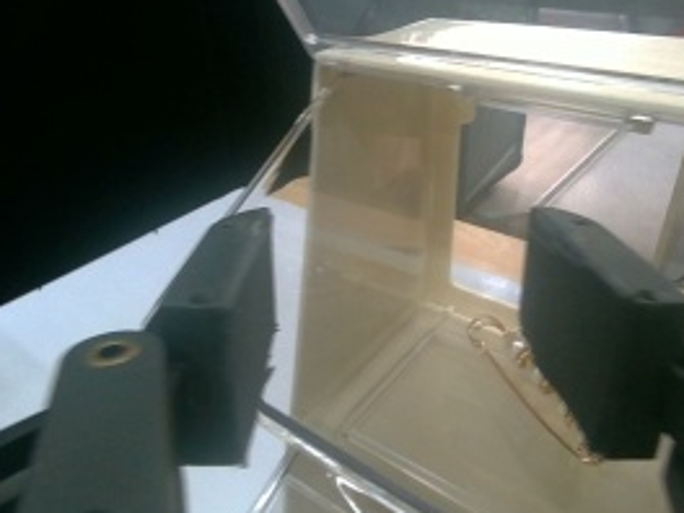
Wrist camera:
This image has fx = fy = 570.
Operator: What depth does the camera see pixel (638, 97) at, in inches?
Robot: 4.5 in
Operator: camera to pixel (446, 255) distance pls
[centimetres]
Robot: 24.8 cm
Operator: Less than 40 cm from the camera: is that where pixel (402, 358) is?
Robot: yes
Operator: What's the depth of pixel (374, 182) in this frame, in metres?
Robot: 0.200 m
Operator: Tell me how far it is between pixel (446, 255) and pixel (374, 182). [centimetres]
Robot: 6.4 cm
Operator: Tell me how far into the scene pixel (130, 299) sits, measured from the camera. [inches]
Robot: 19.5 in
